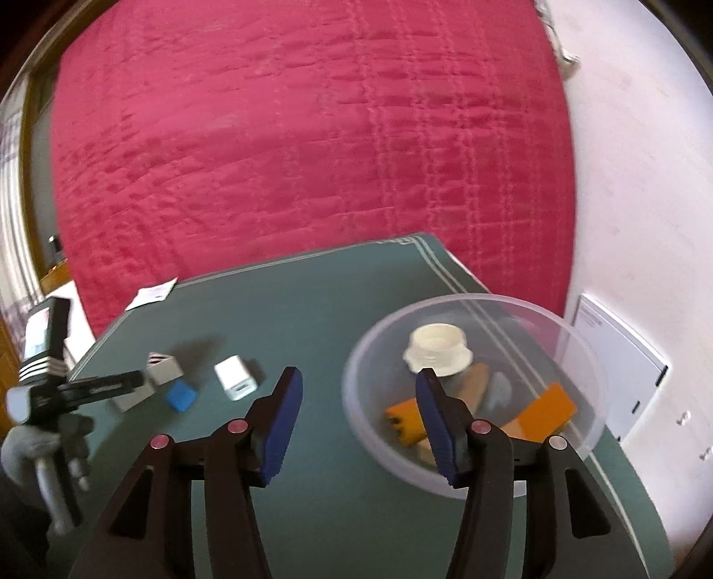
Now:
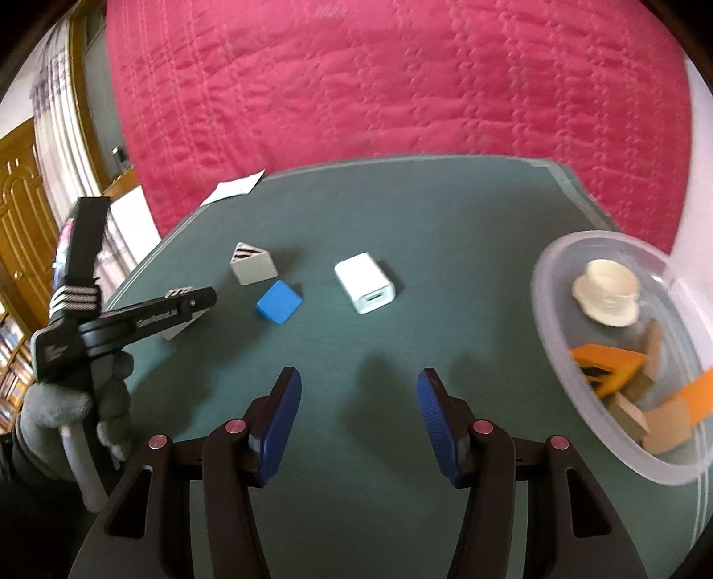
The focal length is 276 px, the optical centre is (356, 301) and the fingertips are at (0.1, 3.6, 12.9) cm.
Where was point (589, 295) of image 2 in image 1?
[415, 356]
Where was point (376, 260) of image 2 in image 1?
[244, 360]
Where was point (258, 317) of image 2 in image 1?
[168, 407]
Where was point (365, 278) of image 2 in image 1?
[235, 374]
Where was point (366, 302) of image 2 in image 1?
[236, 392]
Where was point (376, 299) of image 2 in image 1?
[242, 389]
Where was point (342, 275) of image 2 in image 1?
[220, 373]
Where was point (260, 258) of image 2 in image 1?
[168, 362]
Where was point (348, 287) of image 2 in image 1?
[223, 382]
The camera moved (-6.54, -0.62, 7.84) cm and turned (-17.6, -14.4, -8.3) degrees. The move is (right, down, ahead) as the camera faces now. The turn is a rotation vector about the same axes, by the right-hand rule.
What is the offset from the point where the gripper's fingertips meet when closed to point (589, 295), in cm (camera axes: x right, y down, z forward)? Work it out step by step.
In image 1: (415, 356)
Lens distortion: too large to triangulate
Depth ≈ 15.5 cm
Right of the camera ≈ 17.8 cm
Down from the camera ≈ -0.5 cm
From the fingertips = (right, down, depth) - fingertips = (17.8, -0.5, 15.5) - (0.1, 3.6, 12.9) = (17.7, -4.1, 2.6) cm
Between the fingers? no
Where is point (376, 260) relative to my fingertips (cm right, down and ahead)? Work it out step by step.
In image 1: (244, 360)
Lens distortion: too large to triangulate
Depth ≈ 25.3 cm
Right of the camera = (x - centre x) × depth / focal length = (376 - 356) × 25.3 / 276 = 1.8 cm
Down from the camera = (y - centre y) × depth / focal length = (260 - 301) × 25.3 / 276 = -3.8 cm
From the fingertips = (right, down, depth) - fingertips = (1.8, -3.8, 25.3) - (0.1, 3.6, 12.9) = (1.7, -7.4, 12.4) cm
Between the fingers? no
